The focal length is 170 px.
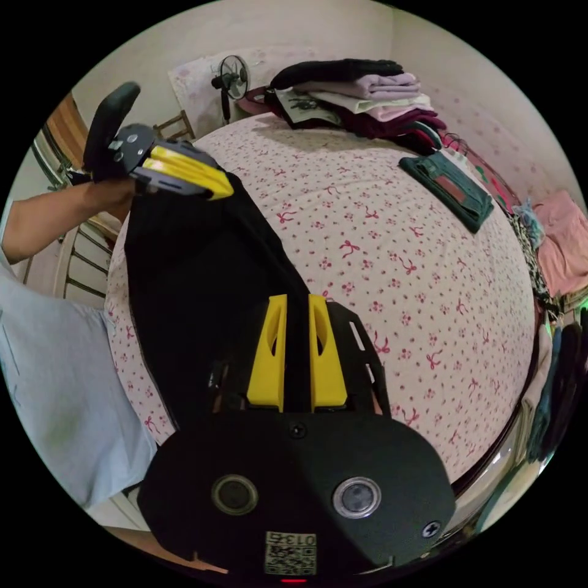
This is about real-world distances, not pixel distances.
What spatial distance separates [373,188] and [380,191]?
0.015 meters

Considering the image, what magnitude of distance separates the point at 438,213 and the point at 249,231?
388mm

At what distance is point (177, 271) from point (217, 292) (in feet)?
0.272

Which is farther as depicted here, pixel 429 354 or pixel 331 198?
pixel 331 198

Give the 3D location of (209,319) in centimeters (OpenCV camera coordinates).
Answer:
(-11.1, 2.8, 20.2)

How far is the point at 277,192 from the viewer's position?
0.280 meters

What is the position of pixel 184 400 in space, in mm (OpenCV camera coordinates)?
(-145, 135, 171)

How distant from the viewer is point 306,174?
295 millimetres

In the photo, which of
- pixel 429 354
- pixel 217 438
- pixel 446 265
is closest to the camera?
pixel 217 438

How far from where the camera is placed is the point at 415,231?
0.814ft

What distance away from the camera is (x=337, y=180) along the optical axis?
0.944 feet

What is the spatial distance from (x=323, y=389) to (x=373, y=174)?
0.422 metres

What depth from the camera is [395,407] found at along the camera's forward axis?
16.8 centimetres

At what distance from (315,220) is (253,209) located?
0.103 metres

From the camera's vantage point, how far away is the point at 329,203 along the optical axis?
0.874 ft

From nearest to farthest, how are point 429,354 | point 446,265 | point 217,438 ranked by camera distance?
point 217,438
point 429,354
point 446,265

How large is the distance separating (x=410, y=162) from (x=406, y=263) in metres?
0.319

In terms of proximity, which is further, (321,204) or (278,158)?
(278,158)

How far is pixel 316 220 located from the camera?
0.255 meters

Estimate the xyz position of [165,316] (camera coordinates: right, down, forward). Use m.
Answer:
(-0.187, 0.028, 0.204)

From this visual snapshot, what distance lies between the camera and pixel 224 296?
21.1 cm

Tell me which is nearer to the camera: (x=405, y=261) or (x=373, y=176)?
(x=405, y=261)

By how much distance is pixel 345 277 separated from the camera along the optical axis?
0.732 feet
